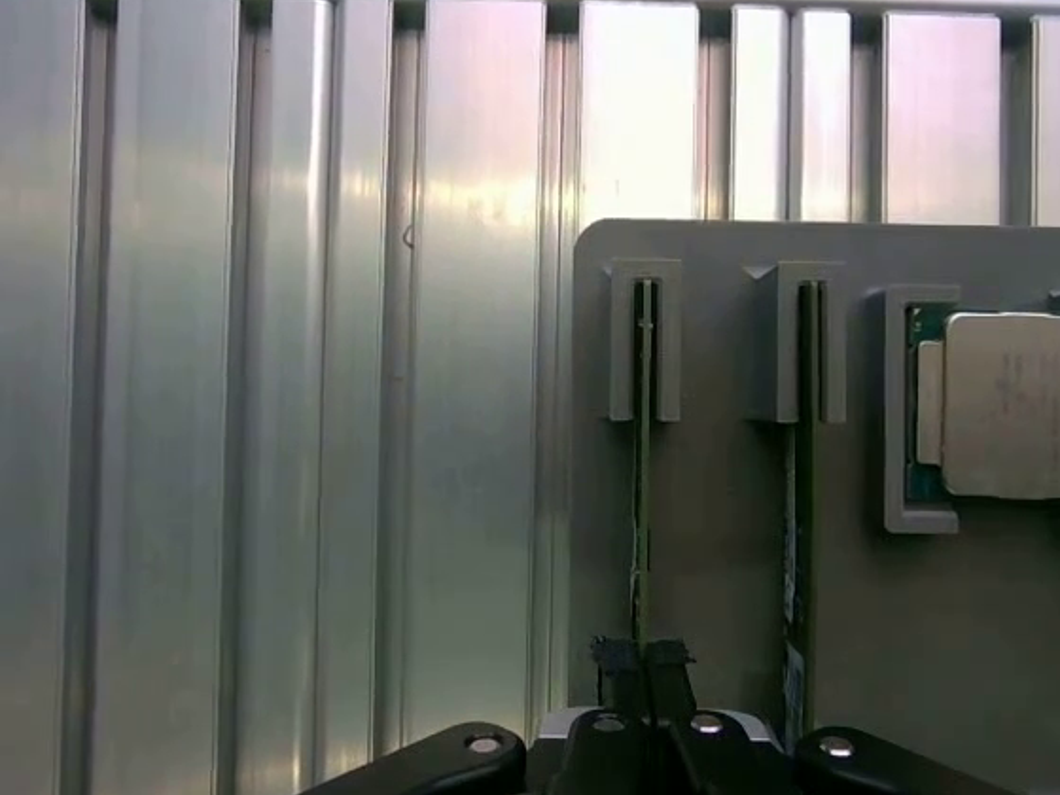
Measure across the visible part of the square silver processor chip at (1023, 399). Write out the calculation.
Actual span ≈ 4.3 cm
Edges: (1023, 315), (1023, 498)
Span in the image = 498 − 315 = 183 px
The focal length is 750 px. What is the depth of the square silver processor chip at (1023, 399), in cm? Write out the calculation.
Depth = focal length × actual span / span in the image = 750 × 4.3 / 183 = 17.6 cm
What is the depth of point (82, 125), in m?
0.191
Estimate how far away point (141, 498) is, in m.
0.189
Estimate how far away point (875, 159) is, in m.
0.195
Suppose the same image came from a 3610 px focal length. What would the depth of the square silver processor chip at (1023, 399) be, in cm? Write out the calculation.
Depth = focal length × actual span / span in the image = 3610 × 4.3 / 183 = 84.8 cm
